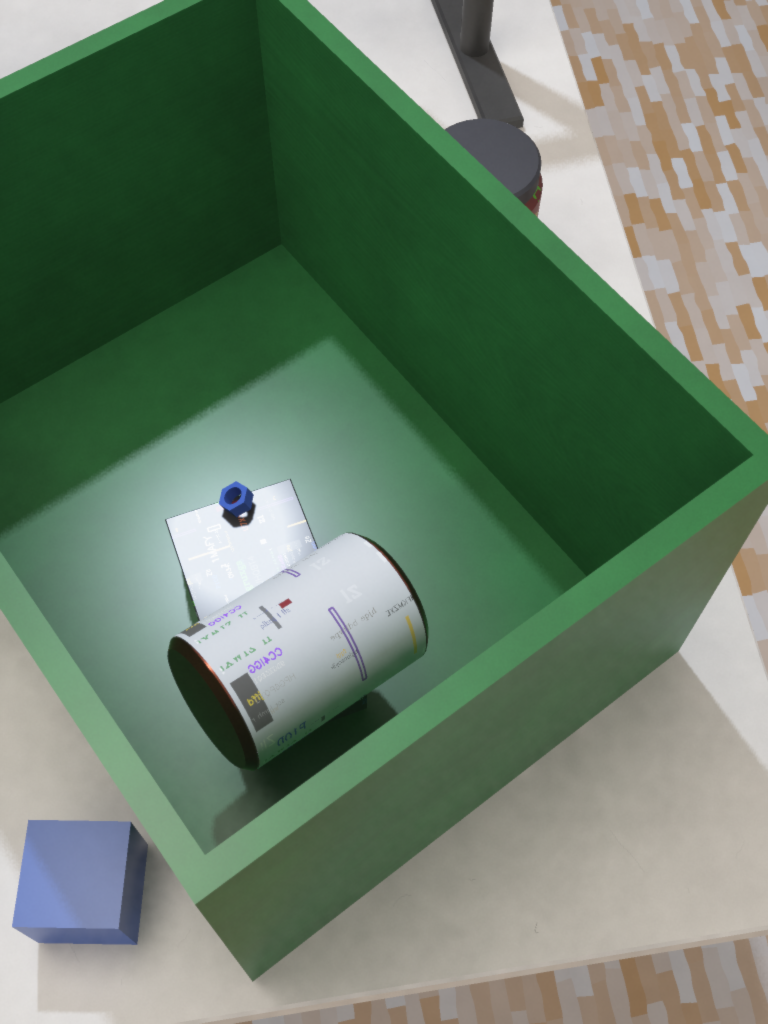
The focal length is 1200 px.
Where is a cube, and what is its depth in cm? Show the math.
Position in the image: (81, 882)
Edge pixels: (19, 878), (143, 884)
Apparent size = sqrt((143 - 19)**2 + (884 - 878)**2) = 124 px
True size ~ 6.6 cm
Depth = focal length * true size / apparent size = 1200 * 6.6 / 124 = 63.9 cm
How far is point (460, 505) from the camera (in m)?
0.740
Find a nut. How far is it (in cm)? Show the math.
Position in the image: (233, 493)
Edge pixels: (225, 510), (247, 488)
Apparent size = sqrt((247 - 225)**2 + (510 - 488)**2) = 31 px
True size ~ 1.7 cm
Depth = focal length * true size / apparent size = 1200 * 1.7 / 31 = 65.8 cm
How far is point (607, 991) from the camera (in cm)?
131.1
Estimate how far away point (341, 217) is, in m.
0.725
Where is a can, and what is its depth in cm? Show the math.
Position in the image: (298, 649)
Edge pixels: (194, 716), (406, 575)
Apparent size = sqrt((406 - 194)**2 + (716 - 575)**2) = 255 px
True size ~ 12.5 cm
Depth = focal length * true size / apparent size = 1200 * 12.5 / 255 = 58.8 cm
